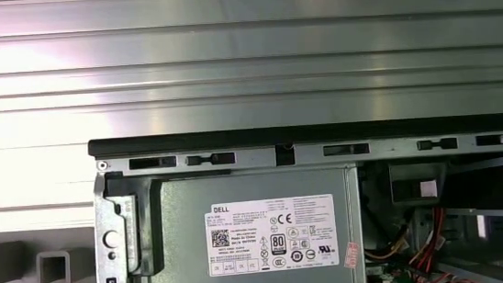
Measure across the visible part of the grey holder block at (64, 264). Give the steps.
Real size ≈ 2.9 cm
Edge pixels: (64, 250), (66, 282)
Size in pixels = √((66 − 64)² + (282 − 250)²) = 32 px
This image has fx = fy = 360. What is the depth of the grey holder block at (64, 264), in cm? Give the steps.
Depth = focal length × real size ÷ size in pixels = 360 × 2.9 ÷ 32 = 32.6 cm
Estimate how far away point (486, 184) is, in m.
0.265
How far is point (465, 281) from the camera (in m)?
0.347
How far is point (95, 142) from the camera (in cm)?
20.3
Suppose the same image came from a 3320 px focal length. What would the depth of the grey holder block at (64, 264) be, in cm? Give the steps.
Depth = focal length × real size ÷ size in pixels = 3320 × 2.9 ÷ 32 = 300.9 cm
